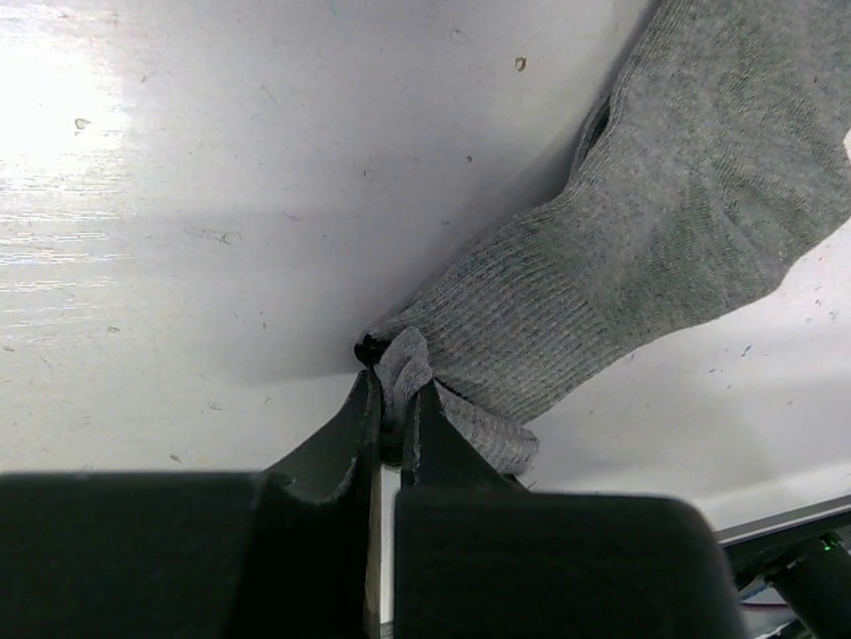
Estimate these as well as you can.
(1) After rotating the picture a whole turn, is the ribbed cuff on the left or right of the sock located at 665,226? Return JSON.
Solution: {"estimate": "left"}
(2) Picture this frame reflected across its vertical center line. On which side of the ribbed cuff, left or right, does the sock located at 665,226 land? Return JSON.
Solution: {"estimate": "left"}
